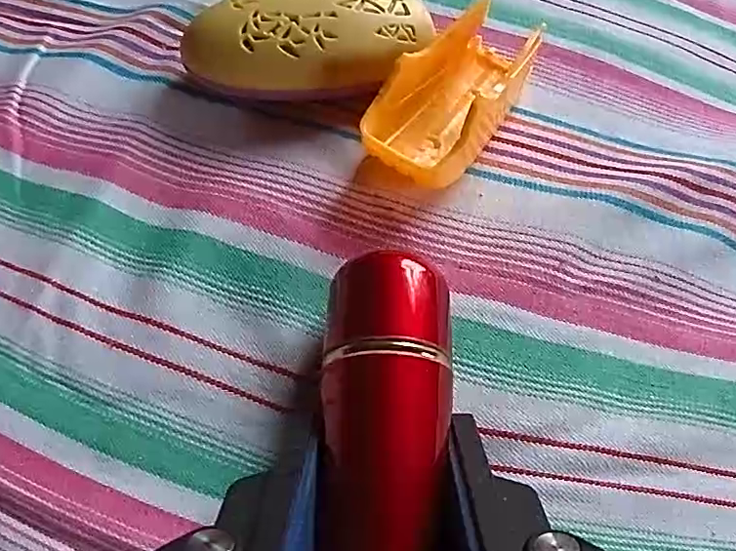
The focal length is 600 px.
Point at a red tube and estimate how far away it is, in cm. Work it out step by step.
Location: (386, 421)
Endpoints: (321, 429), (448, 429)
Span in pixels = 448 − 321 = 127 px
Actual span ≈ 2.3 cm
Depth = focal length × actual span / span in pixels = 600 × 2.3 / 127 = 10.9 cm
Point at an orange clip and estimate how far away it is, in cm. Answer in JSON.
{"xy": [445, 104], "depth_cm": 15.7}
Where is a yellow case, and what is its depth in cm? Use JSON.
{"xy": [308, 41], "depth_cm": 15.5}
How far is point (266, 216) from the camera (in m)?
0.15
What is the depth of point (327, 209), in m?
0.15
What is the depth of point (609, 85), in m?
0.20
